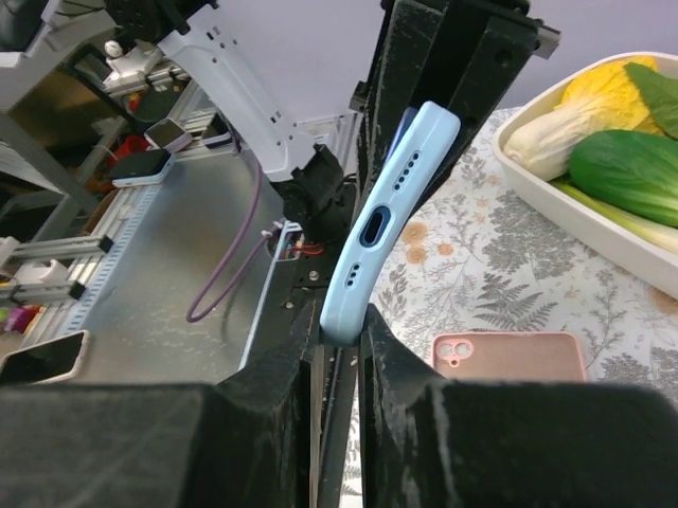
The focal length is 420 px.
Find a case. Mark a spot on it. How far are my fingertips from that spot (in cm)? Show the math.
Where the fingertips would meet: pixel (338, 312), depth ≈ 14.9 cm
Case: pixel (390, 201), depth ≈ 11.3 cm
Forward = object depth − fingertip depth = 11.3 − 14.9 = -3.6 cm
Right of the fingertips ≈ 1.5 cm
Down from the fingertips ≈ -3.5 cm
Distance = √(forward² + right² + down²) = √((-3.6)² + 1.5² + (-3.5)²) = 5.2 cm
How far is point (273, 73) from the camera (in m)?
0.784
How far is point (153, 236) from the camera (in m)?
0.781
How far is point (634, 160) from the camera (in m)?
0.444
